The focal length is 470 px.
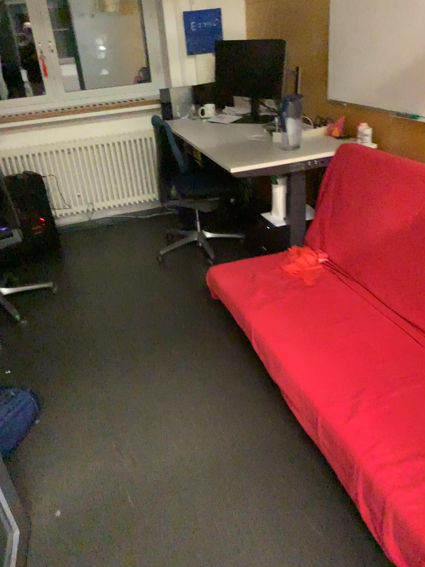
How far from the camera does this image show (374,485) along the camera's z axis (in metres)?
1.22

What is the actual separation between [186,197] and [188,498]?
2.05m

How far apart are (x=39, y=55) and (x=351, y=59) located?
2.45 meters

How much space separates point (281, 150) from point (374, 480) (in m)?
1.71

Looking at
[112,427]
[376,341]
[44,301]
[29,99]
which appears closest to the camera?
[376,341]

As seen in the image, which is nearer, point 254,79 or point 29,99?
point 254,79

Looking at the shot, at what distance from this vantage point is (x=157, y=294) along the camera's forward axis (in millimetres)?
2959

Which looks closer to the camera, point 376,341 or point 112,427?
point 376,341

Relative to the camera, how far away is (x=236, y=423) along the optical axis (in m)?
1.94

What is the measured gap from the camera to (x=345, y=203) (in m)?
2.28

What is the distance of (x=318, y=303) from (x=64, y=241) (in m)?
2.55

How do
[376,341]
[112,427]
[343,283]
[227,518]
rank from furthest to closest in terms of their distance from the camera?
1. [343,283]
2. [112,427]
3. [376,341]
4. [227,518]

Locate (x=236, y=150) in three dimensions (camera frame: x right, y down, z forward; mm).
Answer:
(138, -692, 2574)

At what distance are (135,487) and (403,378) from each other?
101 centimetres

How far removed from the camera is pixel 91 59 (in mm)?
3797

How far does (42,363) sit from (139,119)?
245 centimetres

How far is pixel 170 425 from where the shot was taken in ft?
6.42

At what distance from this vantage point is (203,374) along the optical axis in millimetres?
2246

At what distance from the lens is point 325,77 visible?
286cm

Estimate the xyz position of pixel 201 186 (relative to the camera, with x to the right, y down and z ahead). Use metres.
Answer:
(-0.07, -0.64, 3.32)

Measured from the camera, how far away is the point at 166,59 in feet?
12.7

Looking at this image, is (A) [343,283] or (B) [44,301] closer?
(A) [343,283]

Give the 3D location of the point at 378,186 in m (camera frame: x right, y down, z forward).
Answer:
(0.72, -0.39, 2.04)
